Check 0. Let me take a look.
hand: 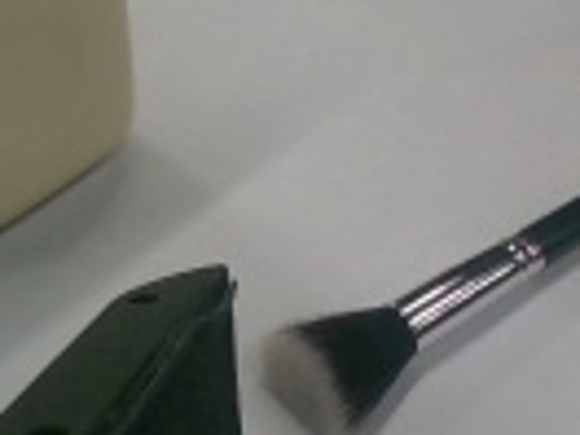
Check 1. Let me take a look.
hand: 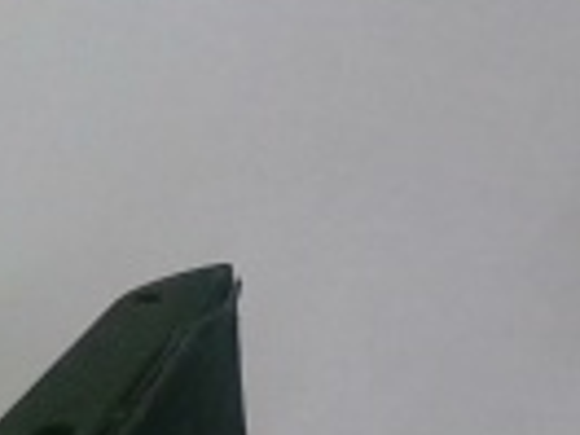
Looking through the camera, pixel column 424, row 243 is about 27.8 centimetres away.
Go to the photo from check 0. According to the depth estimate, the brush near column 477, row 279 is 23.0 centimetres from the camera.
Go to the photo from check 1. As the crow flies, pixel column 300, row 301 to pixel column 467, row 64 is 14.5 centimetres.
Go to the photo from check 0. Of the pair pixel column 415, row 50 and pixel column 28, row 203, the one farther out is pixel column 415, row 50.
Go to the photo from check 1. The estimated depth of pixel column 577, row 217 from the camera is 29.0 centimetres.
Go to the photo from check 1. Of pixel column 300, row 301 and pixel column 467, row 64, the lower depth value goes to pixel column 300, row 301.
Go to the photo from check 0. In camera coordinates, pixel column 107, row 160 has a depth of 27.6 centimetres.
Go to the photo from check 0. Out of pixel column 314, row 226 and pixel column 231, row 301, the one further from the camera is pixel column 314, row 226.
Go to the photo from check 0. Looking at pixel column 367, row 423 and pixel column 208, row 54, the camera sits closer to pixel column 367, row 423.
